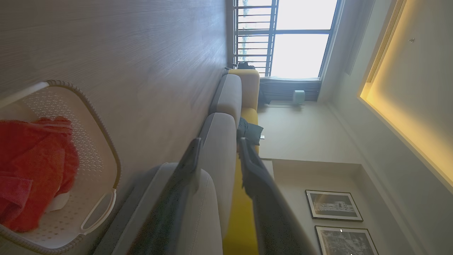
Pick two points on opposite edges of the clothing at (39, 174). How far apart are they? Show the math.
Actual span ~ 21.3 cm
Opposite edges: (39, 118), (39, 221)
Apparent span = 221 - 118 = 103 px
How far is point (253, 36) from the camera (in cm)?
352.5
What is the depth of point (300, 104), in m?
3.807
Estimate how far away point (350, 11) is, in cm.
304.8
